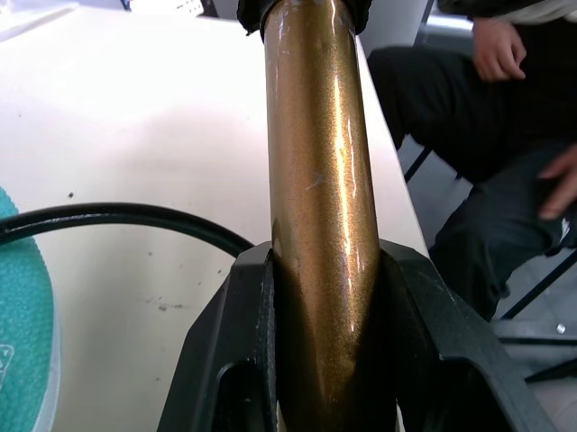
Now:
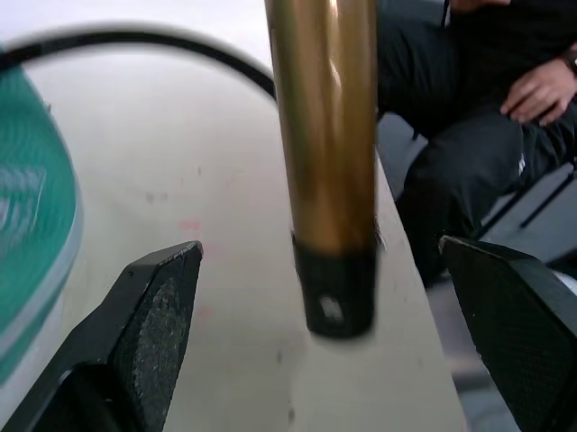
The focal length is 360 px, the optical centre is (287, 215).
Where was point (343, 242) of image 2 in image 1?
moved
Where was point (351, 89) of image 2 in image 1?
moved
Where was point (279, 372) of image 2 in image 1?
out of view
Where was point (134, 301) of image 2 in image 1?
on the gripper
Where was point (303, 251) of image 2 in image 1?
on the gripper
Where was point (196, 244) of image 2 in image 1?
on the gripper
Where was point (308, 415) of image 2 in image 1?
out of view
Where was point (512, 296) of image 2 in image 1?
on the gripper
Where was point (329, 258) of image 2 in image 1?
moved
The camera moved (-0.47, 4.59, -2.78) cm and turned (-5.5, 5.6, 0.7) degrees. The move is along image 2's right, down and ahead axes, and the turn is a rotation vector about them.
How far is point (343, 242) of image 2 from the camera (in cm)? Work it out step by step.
Same point in image 1: it moved, so can't triangulate
Depth ≈ 8.6 cm
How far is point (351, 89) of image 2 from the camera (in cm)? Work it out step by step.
Same point in image 1: it moved, so can't triangulate
Depth ≈ 8.0 cm
